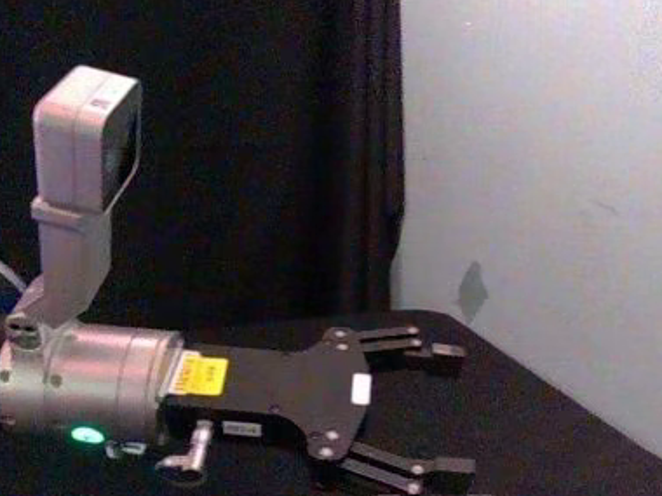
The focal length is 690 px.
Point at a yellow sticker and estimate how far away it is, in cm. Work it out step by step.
Location: (206, 378)
Edge pixels: (178, 371), (226, 381)
Apparent size = sqrt((226 - 178)**2 + (381 - 371)**2) = 49 px
True size ~ 2.4 cm
Depth = focal length * true size / apparent size = 690 * 2.4 / 49 = 33.8 cm
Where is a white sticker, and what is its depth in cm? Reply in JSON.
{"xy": [358, 387], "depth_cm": 33.9}
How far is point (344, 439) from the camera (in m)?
0.314
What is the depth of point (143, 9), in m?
0.822
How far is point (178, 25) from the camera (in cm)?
84.1
